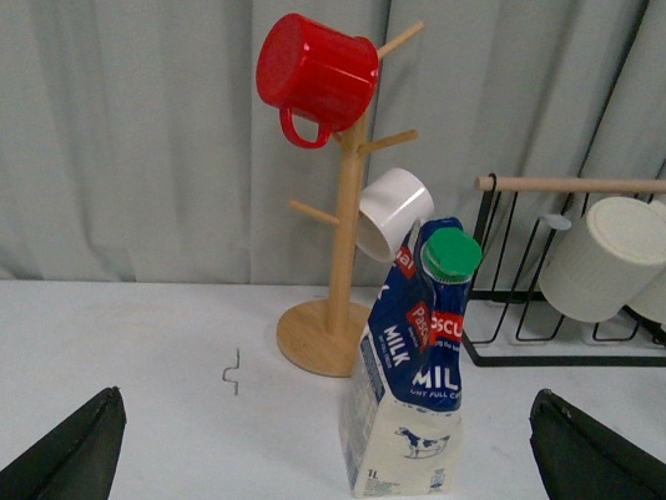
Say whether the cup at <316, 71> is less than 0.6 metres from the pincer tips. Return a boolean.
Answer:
True
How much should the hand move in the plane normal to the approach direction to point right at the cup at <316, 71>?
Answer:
0.022 metres to the right and 0.027 metres up
